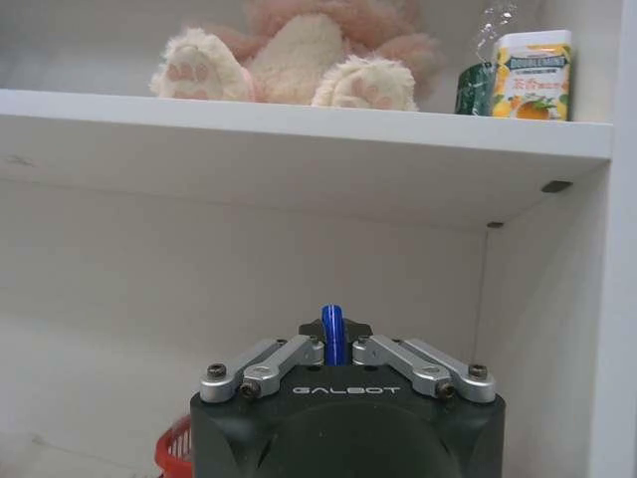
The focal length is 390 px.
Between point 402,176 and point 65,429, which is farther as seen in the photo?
point 65,429

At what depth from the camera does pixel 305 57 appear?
0.341m

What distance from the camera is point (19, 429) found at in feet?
1.607

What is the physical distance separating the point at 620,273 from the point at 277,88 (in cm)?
27.3

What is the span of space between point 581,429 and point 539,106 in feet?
0.593

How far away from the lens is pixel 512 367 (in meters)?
0.288

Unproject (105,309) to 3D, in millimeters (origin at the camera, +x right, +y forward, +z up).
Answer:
(-265, 490, -86)

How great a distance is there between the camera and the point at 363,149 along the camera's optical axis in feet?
0.733

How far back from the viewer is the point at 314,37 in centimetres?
35.4

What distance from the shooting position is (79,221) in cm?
51.3

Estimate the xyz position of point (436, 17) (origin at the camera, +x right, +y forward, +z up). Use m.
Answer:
(0.144, 0.453, 0.263)

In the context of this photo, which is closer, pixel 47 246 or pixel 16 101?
pixel 16 101

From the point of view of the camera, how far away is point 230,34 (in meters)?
0.383

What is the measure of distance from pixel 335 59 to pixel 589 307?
28.1cm

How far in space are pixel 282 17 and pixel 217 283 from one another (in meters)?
0.297

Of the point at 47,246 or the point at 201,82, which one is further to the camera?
the point at 47,246

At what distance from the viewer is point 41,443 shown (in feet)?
1.563

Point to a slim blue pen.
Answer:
[333, 334]
